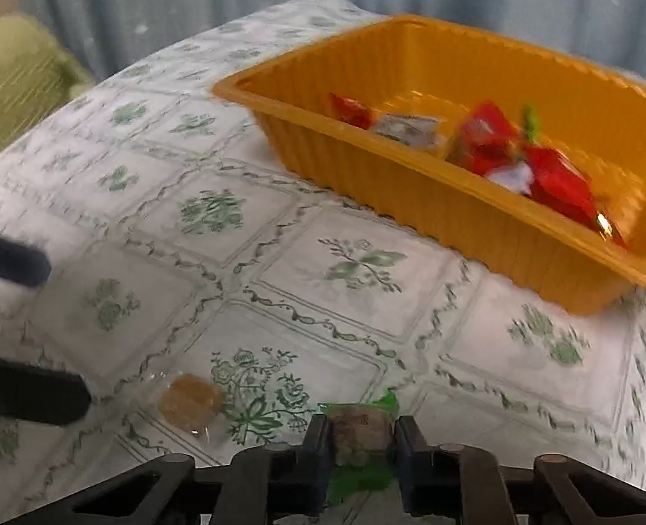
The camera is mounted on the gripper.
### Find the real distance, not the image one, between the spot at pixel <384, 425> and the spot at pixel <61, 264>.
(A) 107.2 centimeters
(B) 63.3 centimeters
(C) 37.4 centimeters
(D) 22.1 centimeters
D

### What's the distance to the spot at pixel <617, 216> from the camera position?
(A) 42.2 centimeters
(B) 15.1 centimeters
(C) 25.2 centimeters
C

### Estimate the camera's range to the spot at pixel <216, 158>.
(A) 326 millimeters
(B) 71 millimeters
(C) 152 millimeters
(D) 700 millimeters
A

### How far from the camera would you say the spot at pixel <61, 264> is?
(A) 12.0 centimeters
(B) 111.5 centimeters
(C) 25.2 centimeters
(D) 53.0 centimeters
C

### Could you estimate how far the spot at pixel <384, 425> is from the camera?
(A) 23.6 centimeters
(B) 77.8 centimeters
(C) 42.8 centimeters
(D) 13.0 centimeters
D

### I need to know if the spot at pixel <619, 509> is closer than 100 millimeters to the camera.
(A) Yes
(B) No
A

